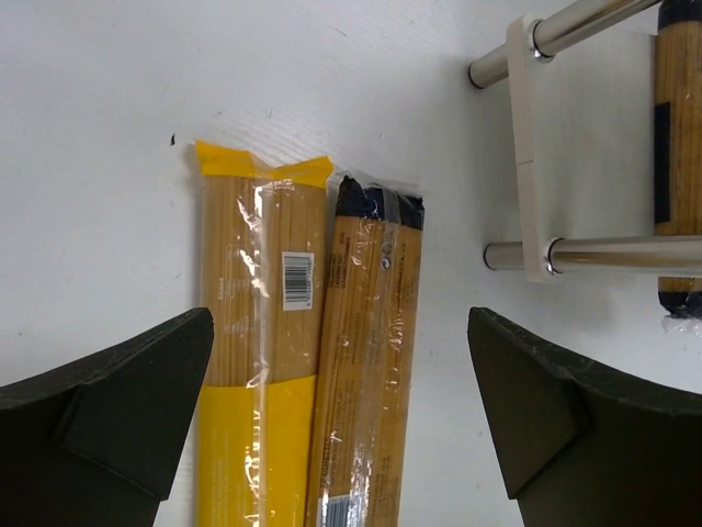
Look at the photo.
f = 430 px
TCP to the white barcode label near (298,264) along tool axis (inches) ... 4
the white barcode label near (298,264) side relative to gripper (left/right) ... left
